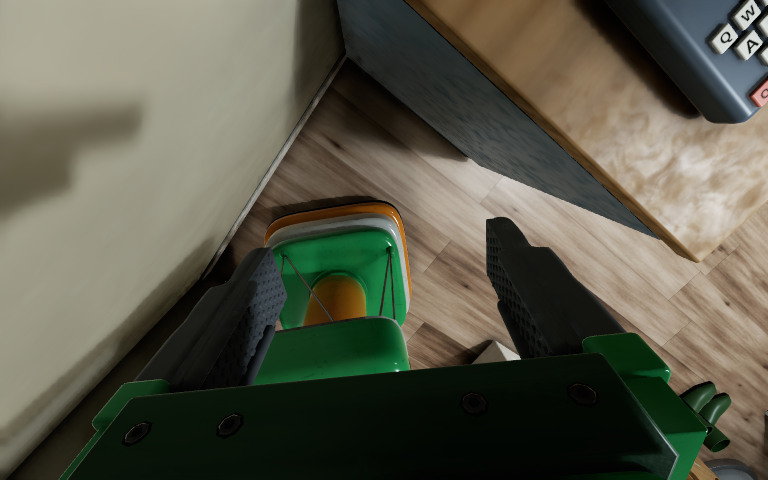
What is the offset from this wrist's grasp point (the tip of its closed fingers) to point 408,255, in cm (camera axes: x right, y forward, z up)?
(10.1, 120.3, -5.4)

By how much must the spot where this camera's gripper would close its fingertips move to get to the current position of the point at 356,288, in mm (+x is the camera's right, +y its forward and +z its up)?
(-78, 815, -131)

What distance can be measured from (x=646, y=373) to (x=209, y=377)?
10.8 centimetres

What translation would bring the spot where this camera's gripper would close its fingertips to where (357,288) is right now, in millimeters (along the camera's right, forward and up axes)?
(-76, 820, -132)

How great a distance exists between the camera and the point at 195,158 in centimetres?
44.5

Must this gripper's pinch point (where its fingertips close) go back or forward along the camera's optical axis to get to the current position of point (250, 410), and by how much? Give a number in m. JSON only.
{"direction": "back", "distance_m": 0.091}

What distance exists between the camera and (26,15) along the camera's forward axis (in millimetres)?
148

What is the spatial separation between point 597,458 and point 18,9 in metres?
0.25

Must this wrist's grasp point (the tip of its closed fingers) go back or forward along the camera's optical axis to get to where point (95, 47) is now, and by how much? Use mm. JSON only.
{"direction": "forward", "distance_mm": 39}

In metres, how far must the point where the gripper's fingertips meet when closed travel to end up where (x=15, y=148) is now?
0.21

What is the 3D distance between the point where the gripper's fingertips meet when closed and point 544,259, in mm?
70

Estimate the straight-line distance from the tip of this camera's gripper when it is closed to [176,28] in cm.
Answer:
24.2

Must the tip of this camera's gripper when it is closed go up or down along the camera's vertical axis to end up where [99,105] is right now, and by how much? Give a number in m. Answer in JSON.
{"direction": "up", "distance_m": 0.099}

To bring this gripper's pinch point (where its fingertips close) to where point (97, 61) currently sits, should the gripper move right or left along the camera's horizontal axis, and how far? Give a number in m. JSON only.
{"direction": "left", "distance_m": 0.169}

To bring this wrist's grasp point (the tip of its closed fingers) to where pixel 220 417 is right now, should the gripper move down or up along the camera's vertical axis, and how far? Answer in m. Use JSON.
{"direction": "down", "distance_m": 0.024}

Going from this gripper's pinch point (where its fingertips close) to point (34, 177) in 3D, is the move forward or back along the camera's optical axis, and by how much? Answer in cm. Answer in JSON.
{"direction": "forward", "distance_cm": 5.7}

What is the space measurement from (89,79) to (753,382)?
108.80 inches

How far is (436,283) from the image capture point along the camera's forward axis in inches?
55.56

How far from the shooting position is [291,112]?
87.0cm

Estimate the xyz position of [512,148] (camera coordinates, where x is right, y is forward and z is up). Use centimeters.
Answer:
(23.0, 60.0, 16.4)
